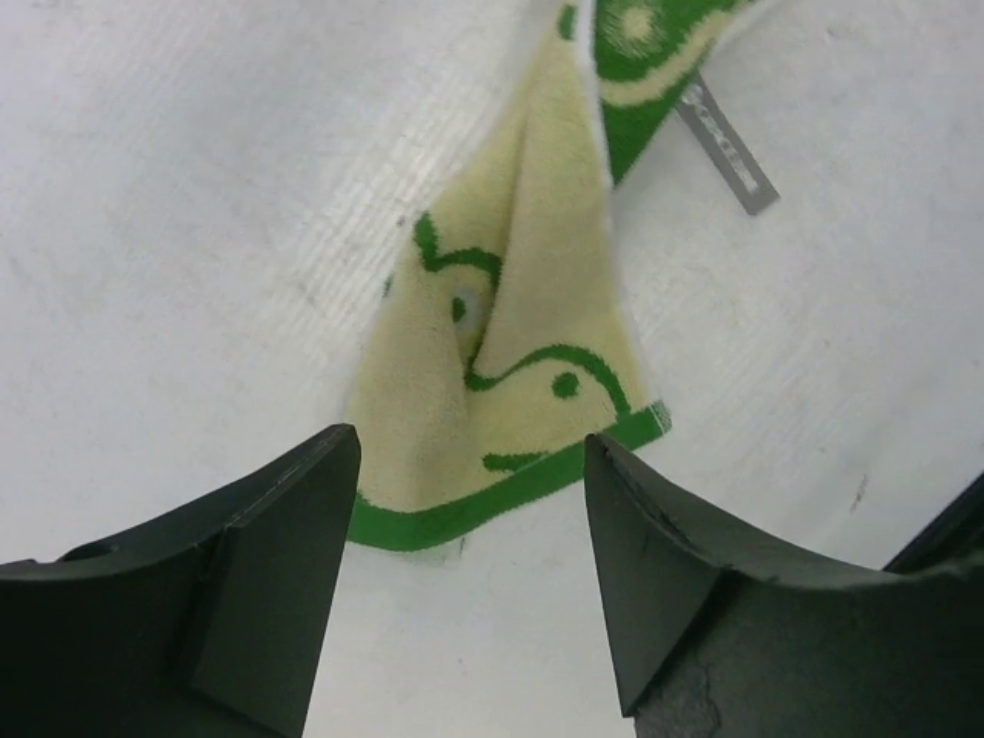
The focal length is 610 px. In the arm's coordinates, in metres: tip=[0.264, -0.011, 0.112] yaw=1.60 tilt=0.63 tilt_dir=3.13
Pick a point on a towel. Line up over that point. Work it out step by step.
Towel: at (500, 357)
Spot straight below the gripper: (474, 361)
Offset right in the image ≈ 0.010 m
Offset up in the image ≈ 0.002 m
Image right, in the arm's axes = (cos(yaw), sin(yaw)) = (cos(1.60), sin(1.60)) = (-0.029, 1.000)
Image up, in the arm's axes = (-sin(yaw), cos(yaw)) = (-1.000, -0.029)
Move = offset right × image right + offset up × image up = 0.010 × (-0.029, 1.000) + 0.002 × (-1.000, -0.029) = (-0.002, 0.010) m
Goal = tip + move = (0.264, -0.011) + (-0.002, 0.010) = (0.262, -0.001) m
Distance to move = √((-0.002)² + 0.010²) = 0.010 m
Lined up to begin with (within 0.02 m)? 0.010 < 0.02, so yes
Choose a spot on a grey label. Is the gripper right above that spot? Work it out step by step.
Grey label: at (698, 108)
Spot straight below the gripper: (474, 361)
Offset right in the image ≈ 0.084 m
Offset up in the image ≈ 0.095 m
Image right, in the arm's axes = (cos(yaw), sin(yaw)) = (cos(1.60), sin(1.60)) = (-0.029, 1.000)
Image up, in the arm's axes = (-sin(yaw), cos(yaw)) = (-1.000, -0.029)
Move = offset right × image right + offset up × image up = 0.084 × (-0.029, 1.000) + 0.095 × (-1.000, -0.029) = (-0.097, 0.081) m
Goal = tip + move = (0.264, -0.011) + (-0.097, 0.081) = (0.167, 0.070) m
Distance to move = √((-0.097)² + 0.081²) = 0.126 m
Lined up (within 0.02 m)? 0.126 ≥ 0.02, so no
